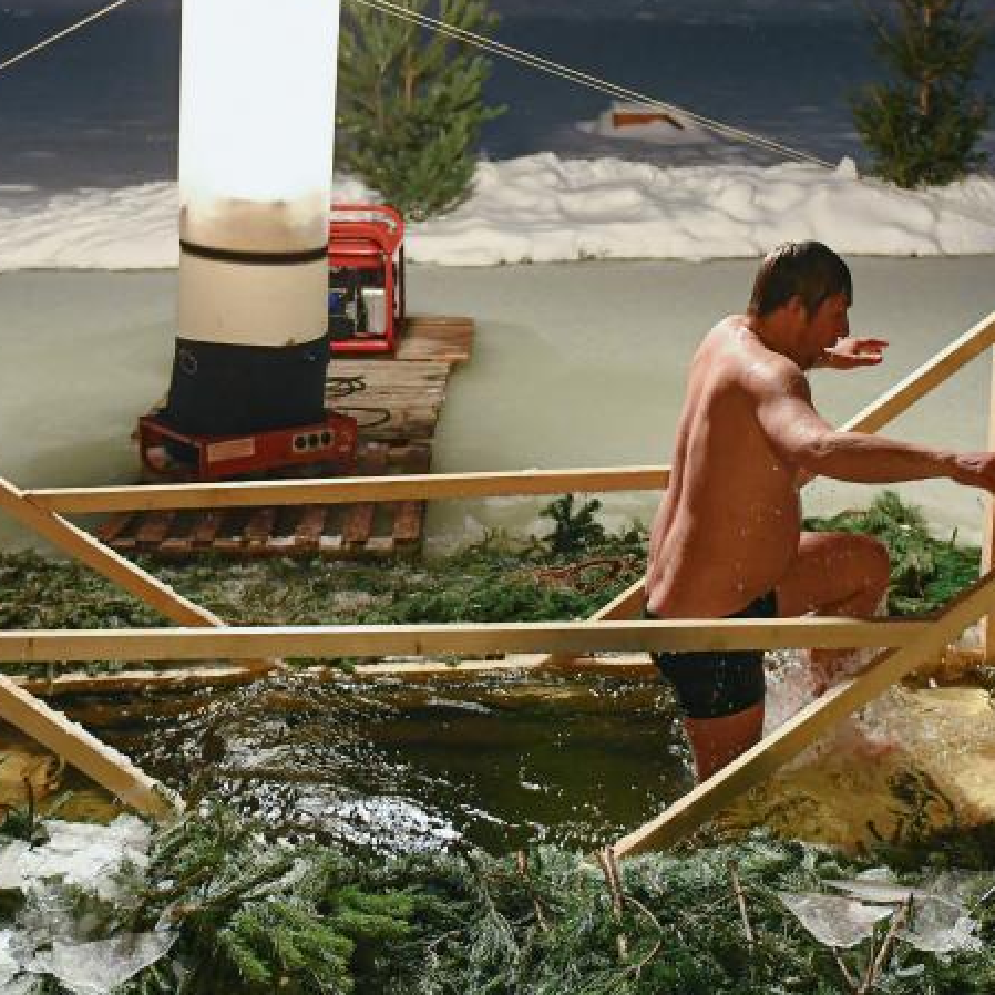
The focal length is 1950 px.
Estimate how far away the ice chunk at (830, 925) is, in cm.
411.7
